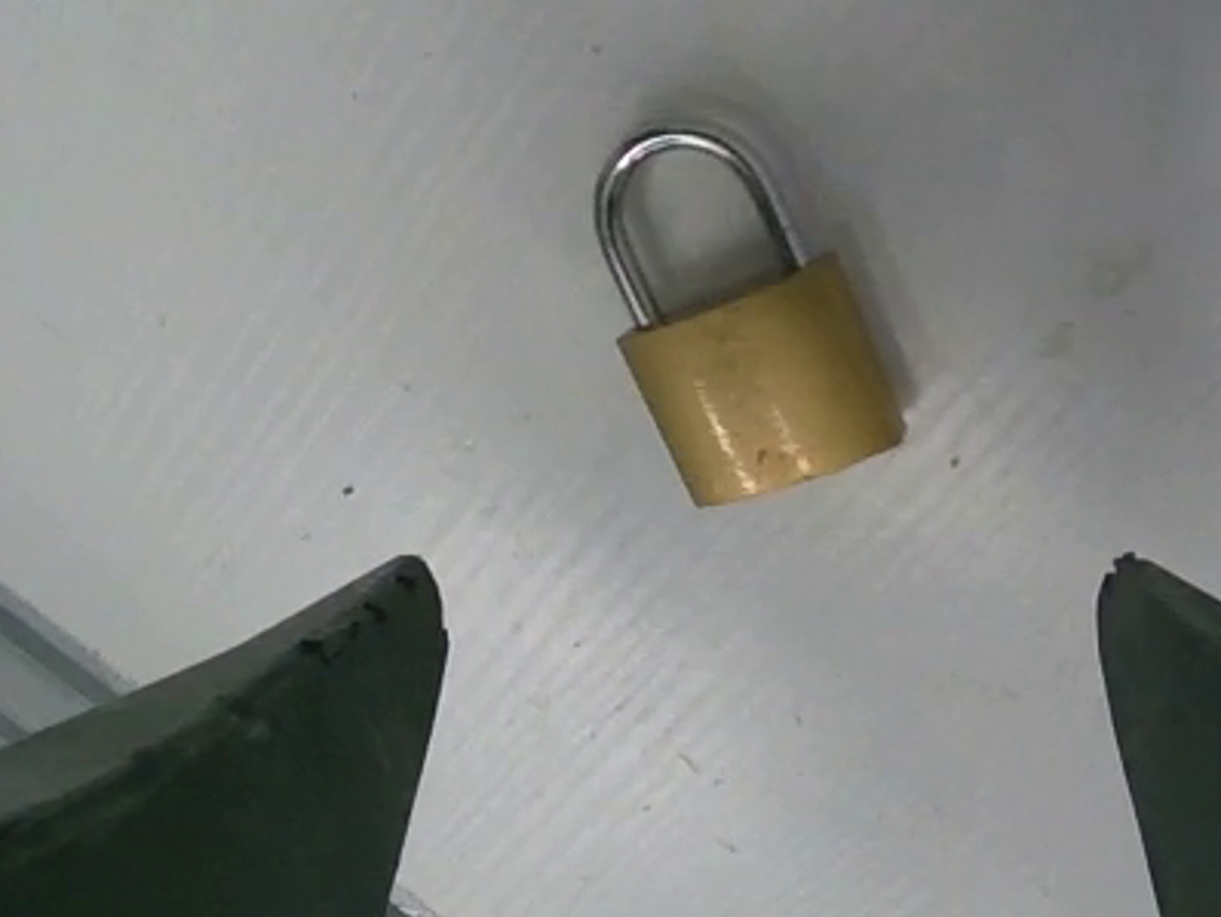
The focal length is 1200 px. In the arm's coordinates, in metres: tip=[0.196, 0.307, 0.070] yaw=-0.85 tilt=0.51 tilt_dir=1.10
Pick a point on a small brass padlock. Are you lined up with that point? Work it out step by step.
Small brass padlock: pixel (768, 394)
Spot straight below the gripper: (824, 458)
Gap right in the image ≈ -0.008 m
Gap up in the image ≈ 0.010 m
Image right, in the arm's axes = (cos(yaw), sin(yaw)) = (cos(-0.85), sin(-0.85)) = (0.660, -0.751)
Image up, in the arm's axes = (-sin(yaw), cos(yaw)) = (0.751, 0.660)
Move = gap right * image right + gap up * image up = -0.008 * (0.660, -0.751) + 0.010 * (0.751, 0.660) = (0.002, 0.013) m
Goal = tip + move = (0.196, 0.307) + (0.002, 0.013) = (0.198, 0.320) m
Distance to move = sqrt(0.002^2 + 0.013^2) = 0.013 m
Lined up (within 0.02 m)? 0.013 < 0.02, so yes
